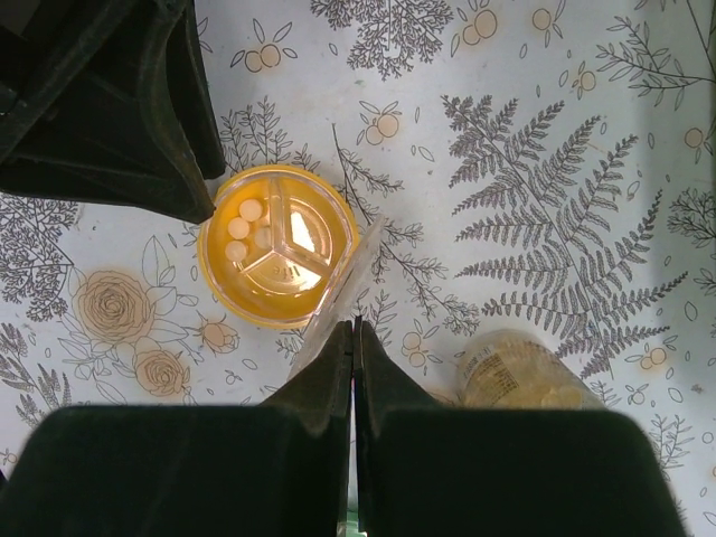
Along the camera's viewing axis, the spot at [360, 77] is 20cm out.
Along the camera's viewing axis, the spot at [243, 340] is 23cm out.
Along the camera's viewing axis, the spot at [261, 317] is 20cm out.
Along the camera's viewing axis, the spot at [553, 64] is 19cm out.
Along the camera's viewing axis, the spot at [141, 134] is 13cm out.
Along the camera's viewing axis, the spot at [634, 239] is 21cm out.
